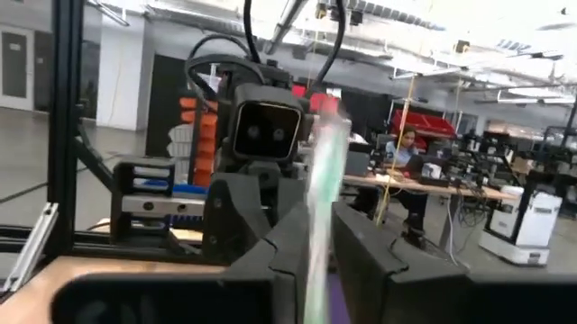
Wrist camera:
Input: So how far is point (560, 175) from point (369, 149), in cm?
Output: Approximately 218.0 centimeters
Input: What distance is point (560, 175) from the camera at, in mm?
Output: Approximately 2877 millimeters
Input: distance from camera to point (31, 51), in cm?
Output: Approximately 448.0 centimeters
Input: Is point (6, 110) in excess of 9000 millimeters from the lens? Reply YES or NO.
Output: NO
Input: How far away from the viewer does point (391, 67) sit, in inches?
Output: Approximately 199.4 inches
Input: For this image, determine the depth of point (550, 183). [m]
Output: Approximately 2.891 meters
